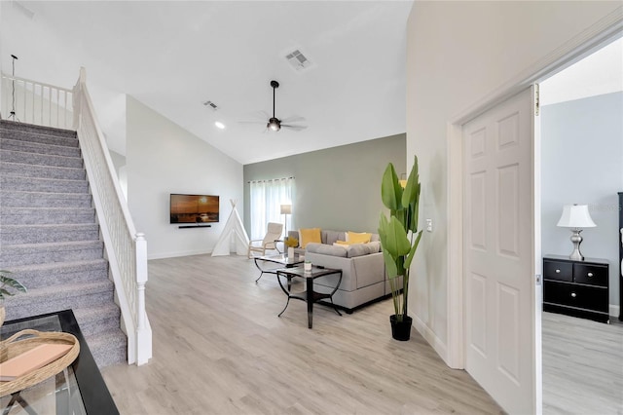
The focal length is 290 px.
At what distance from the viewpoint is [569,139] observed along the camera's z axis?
3.68 metres

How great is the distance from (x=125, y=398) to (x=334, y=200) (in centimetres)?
547

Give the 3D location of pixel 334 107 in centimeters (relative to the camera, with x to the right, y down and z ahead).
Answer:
(43, -188, 540)

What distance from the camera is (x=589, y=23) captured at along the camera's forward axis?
3.96 ft

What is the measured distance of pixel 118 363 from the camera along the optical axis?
238 cm

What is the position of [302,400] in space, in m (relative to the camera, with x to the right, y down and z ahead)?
(-0.06, 1.30, 1.92)

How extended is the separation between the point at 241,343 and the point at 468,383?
195cm

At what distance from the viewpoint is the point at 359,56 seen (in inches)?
163

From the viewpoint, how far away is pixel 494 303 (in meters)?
1.93

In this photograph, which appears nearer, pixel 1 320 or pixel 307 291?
pixel 1 320

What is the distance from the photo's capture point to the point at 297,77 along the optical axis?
4.85 metres

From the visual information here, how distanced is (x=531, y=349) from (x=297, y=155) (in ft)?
21.9

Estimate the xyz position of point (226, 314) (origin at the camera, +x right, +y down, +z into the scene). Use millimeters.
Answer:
(-1057, 1323, 3547)

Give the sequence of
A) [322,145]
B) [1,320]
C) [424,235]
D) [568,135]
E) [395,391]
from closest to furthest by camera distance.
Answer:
[1,320] < [395,391] < [424,235] < [568,135] < [322,145]

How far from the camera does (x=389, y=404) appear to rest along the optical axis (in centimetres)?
187

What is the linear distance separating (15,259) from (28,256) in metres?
0.09

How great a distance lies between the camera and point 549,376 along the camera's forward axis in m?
2.18

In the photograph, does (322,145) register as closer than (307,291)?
No

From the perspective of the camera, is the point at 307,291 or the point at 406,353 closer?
the point at 406,353

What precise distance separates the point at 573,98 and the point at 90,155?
6.20m

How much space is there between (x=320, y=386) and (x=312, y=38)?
4.16m

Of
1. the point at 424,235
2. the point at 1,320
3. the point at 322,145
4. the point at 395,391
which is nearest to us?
the point at 1,320

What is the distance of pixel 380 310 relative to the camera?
12.2 ft
